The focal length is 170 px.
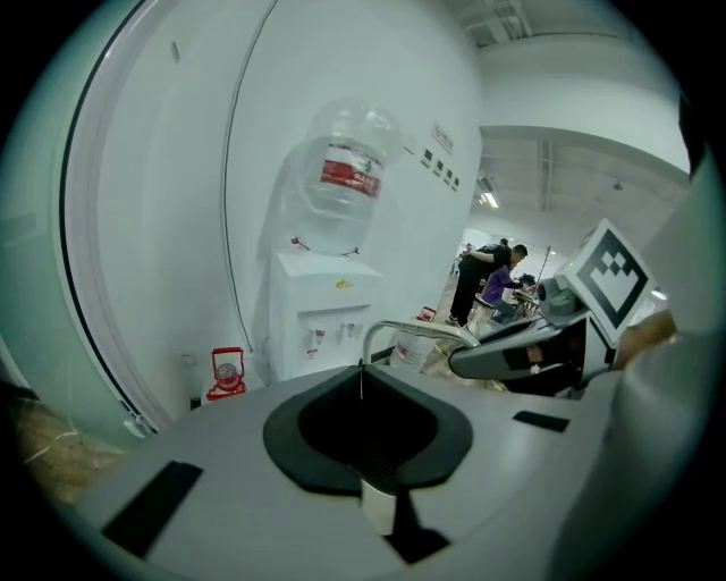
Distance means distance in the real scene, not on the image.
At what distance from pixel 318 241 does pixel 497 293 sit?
2562 millimetres

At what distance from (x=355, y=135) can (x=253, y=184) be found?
0.327 m

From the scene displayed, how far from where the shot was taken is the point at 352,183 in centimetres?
37.6

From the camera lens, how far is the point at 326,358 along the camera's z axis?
0.566m

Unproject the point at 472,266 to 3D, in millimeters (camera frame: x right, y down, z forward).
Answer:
(1334, -258, 1831)

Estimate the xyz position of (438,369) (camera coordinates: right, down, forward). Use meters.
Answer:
(0.665, 0.705, 1.316)

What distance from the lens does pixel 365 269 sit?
0.509 metres

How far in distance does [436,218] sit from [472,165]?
2.247 ft

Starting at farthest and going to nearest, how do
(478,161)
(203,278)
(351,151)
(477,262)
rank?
1. (477,262)
2. (478,161)
3. (203,278)
4. (351,151)

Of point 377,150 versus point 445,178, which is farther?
point 445,178

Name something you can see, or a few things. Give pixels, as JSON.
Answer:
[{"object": "handle", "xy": [419, 327]}]

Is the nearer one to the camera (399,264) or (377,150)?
(377,150)

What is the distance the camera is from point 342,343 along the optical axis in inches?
22.89

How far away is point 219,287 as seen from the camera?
1.555 ft

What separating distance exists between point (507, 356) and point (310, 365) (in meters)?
0.559

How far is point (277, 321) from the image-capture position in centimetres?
48.3

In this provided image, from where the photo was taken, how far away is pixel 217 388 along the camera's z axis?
0.354 metres

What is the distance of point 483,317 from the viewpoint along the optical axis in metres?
2.134
